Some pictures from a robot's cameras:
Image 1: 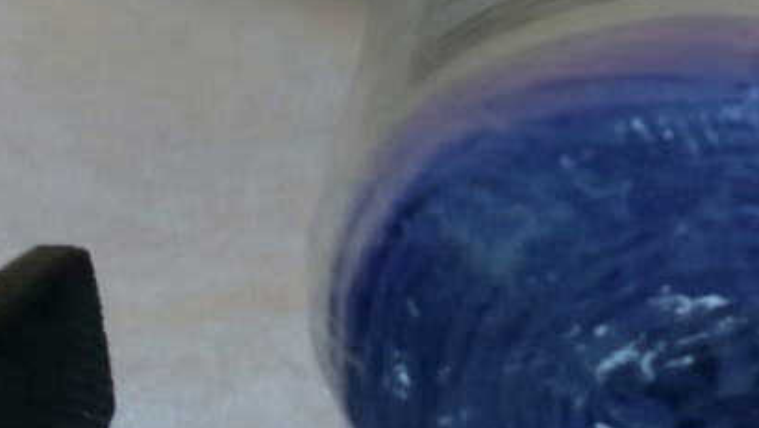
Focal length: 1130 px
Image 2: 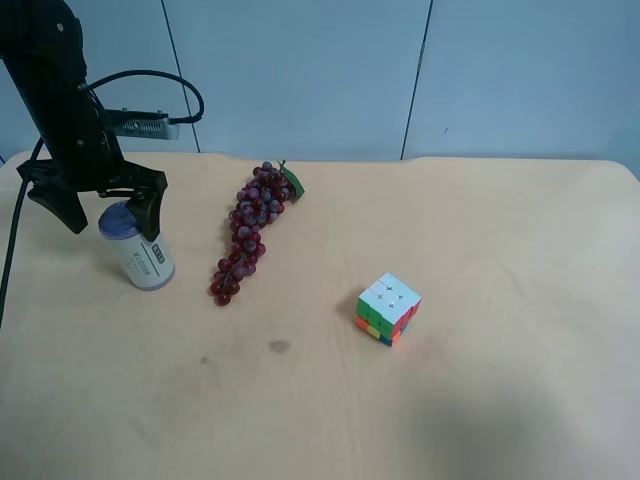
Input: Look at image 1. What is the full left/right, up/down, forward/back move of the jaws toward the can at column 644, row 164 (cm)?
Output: Right: 0.7 cm / up: 3.2 cm / back: 2.5 cm
